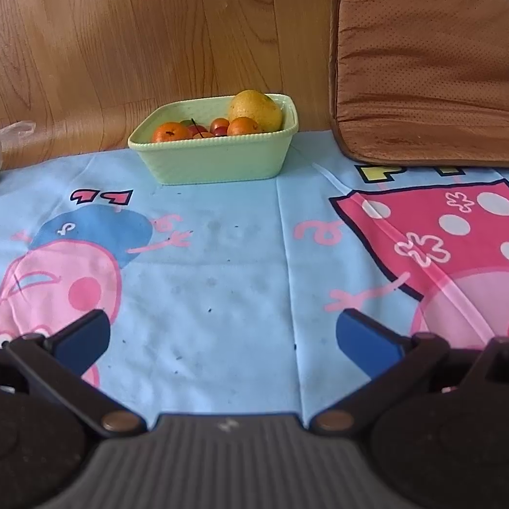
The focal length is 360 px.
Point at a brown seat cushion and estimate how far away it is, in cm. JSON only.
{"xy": [438, 60], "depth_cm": 39.6}
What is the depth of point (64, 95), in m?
0.48
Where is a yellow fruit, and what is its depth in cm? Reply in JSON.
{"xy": [252, 104], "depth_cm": 40.3}
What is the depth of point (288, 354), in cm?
19.6
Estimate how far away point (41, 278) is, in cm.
27.4
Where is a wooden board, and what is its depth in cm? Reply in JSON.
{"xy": [74, 14], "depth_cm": 39.7}
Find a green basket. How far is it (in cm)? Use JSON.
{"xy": [252, 156], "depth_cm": 33.6}
